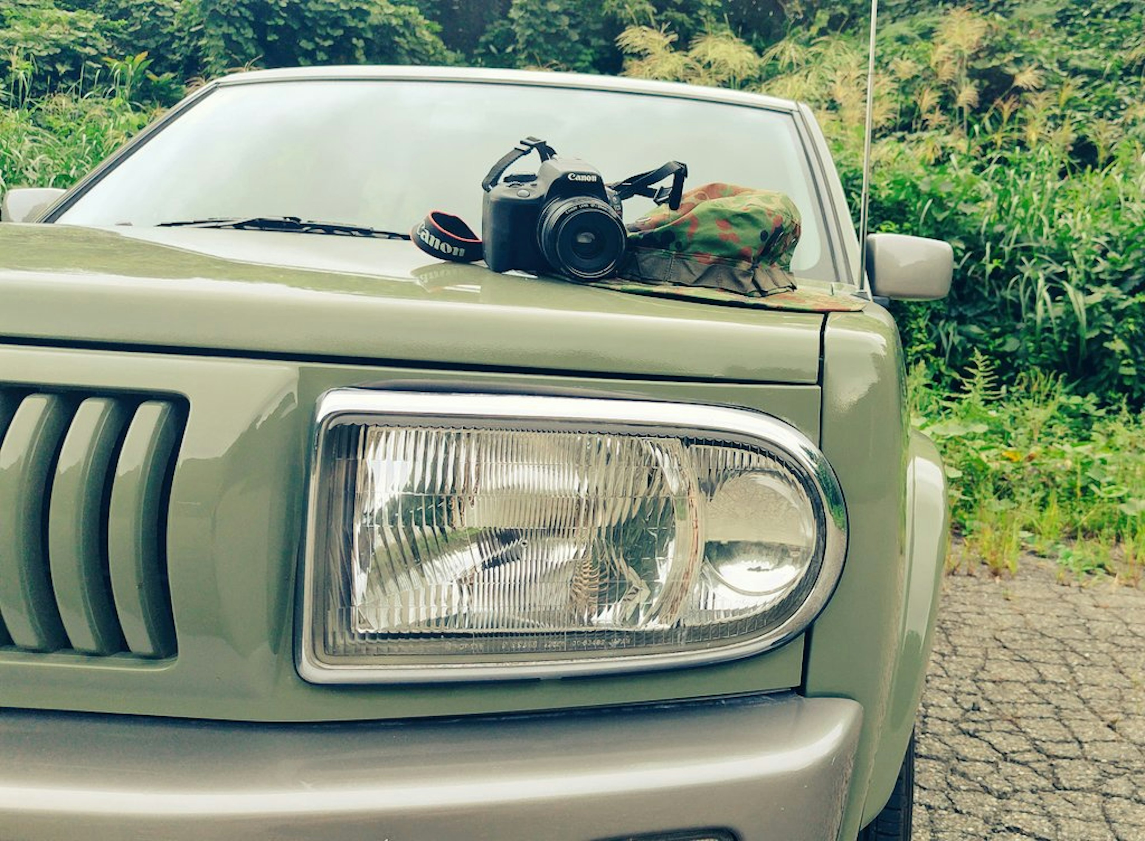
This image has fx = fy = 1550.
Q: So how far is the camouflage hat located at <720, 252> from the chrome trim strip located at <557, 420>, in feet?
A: ~1.1 ft
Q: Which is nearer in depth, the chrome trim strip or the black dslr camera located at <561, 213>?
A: the chrome trim strip
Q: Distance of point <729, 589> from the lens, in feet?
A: ~4.1 ft
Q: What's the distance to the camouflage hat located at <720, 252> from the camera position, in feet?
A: ~4.9 ft
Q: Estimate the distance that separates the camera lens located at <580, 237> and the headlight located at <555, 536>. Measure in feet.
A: ~1.2 ft
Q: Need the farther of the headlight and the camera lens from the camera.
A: the camera lens
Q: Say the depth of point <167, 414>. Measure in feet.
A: ~3.9 ft
